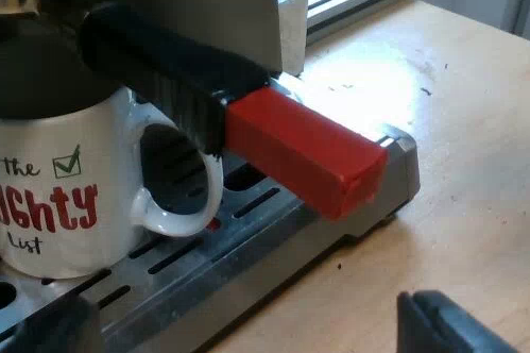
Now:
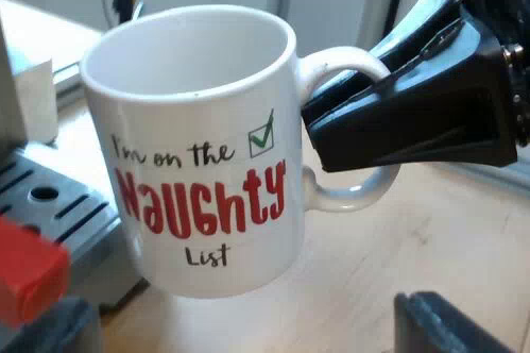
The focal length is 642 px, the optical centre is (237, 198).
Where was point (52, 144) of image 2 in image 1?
[299, 77]
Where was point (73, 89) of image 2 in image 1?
[320, 27]
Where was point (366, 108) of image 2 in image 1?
out of view
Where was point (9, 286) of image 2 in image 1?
[334, 176]
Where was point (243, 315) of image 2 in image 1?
[493, 269]
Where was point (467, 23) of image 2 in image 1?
out of view
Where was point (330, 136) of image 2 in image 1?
out of view
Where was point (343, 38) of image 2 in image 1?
out of view
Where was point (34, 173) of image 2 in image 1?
hidden
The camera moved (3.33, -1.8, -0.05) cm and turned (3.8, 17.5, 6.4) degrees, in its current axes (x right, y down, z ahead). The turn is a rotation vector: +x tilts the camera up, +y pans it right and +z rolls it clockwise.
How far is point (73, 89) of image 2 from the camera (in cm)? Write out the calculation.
Same point in image 1: (320, 27)
Lens distortion: small
Without the rotation = (320, 27) rotated by (-3.8, -17.5, -6.4) degrees = (106, 73)
Disparity in x = 106 − 73 = 33 px
Pixels from centre = 106 − 237 = -131 px
Depth = (focal length × move right − pixels from centre × move ahead) / disparity = (642 × 3.33 − (-131) × (-0.05)) / 33 = (2137.86 − 6.55) / 33 = 2131.31 / 33 = 64.6 cm
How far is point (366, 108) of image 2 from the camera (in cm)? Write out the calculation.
Same point in image 1: out of view, so can't triangulate
Depth ≈ 23.8 cm
